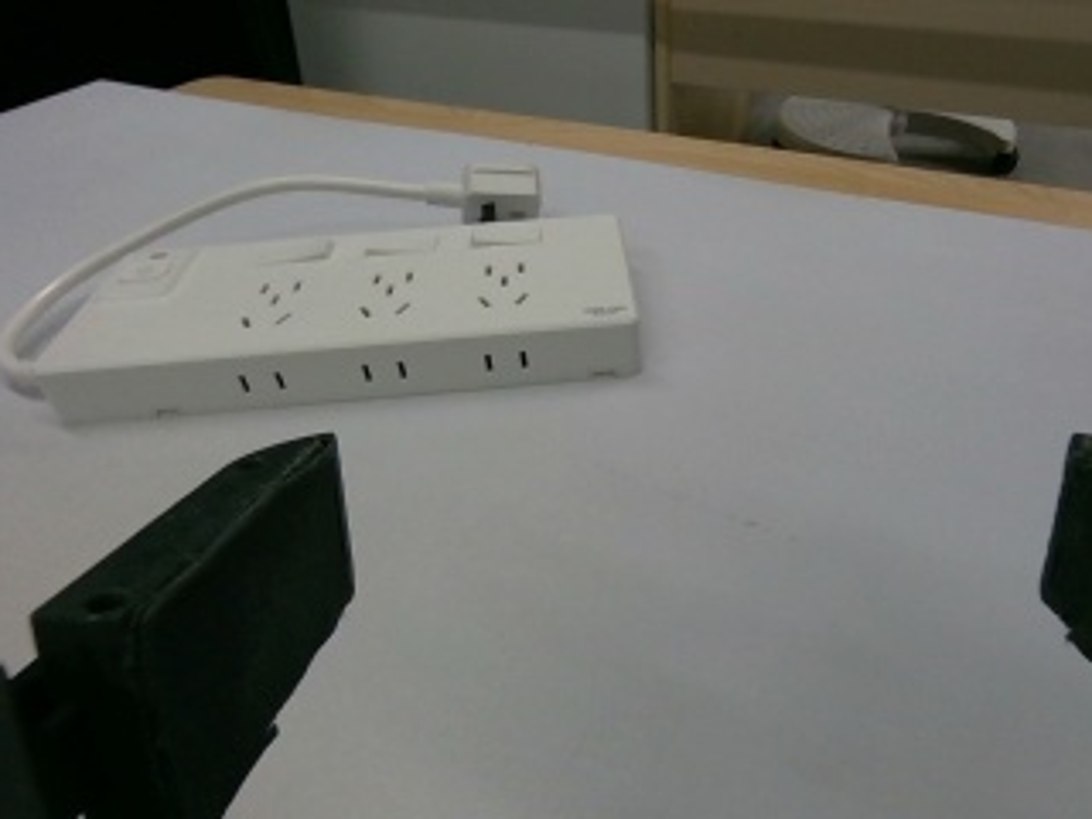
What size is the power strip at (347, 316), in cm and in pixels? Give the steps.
Actual size ~ 20.9 cm
Opposite edges: (53, 342), (627, 292)
Size in pixels = sqrt((627 - 53)**2 + (342 - 292)**2) = 576 px
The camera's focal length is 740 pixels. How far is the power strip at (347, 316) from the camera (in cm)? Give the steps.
Distance from the camera = focal length * actual size / size in pixels = 740 * 20.9 / 576 = 26.9 cm
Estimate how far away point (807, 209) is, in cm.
37.7
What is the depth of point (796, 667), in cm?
18.6
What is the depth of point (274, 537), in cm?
7.6
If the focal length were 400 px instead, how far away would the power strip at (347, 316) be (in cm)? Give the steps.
Distance from the camera = focal length * actual size / size in pixels = 400 * 20.9 / 576 = 14.5 cm
